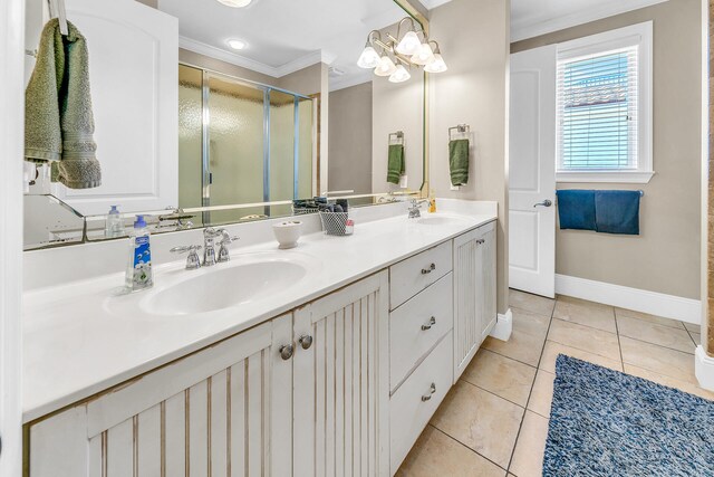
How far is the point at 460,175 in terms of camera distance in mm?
2121

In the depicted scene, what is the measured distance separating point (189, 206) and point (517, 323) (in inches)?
92.2

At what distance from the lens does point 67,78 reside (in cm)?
67

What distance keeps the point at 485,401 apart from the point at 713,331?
1.20 meters

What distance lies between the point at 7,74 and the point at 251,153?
0.91m

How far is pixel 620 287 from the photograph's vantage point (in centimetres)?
261

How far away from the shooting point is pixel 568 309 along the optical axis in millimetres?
2572

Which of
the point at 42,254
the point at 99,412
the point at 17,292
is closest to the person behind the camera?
the point at 17,292

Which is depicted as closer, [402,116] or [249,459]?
[249,459]

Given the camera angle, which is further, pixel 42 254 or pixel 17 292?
pixel 42 254

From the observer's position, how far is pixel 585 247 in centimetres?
276

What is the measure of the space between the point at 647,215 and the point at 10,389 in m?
3.43

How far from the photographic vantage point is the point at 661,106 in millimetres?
2326

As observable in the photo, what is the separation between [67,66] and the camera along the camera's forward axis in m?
0.67

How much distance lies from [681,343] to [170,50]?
10.4ft

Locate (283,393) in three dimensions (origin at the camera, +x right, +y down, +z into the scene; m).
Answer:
(-0.15, 0.33, 0.65)

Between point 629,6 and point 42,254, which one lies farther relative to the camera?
point 629,6

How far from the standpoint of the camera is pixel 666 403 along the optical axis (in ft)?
4.81

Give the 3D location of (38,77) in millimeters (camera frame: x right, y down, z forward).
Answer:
(-633, -319, 613)

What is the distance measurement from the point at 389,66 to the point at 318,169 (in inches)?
38.4

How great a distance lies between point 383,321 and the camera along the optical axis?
94 cm

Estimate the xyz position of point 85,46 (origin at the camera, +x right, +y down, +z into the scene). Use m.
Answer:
(-0.61, -0.43, 0.69)

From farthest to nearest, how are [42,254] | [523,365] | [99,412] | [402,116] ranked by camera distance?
[402,116] > [523,365] > [42,254] > [99,412]
